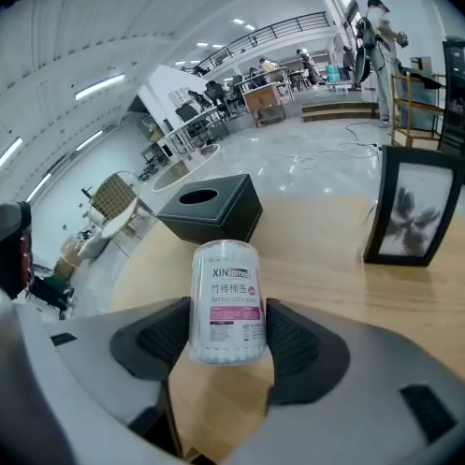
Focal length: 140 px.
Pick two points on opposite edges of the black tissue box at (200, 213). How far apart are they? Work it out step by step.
True size ≈ 22.4 cm
Edge pixels: (160, 219), (260, 205)
Apparent size = √((260 − 160)² + (219 − 205)²) = 101 px
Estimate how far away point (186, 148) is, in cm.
394.2
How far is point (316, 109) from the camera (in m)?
1.833
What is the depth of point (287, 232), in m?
0.252
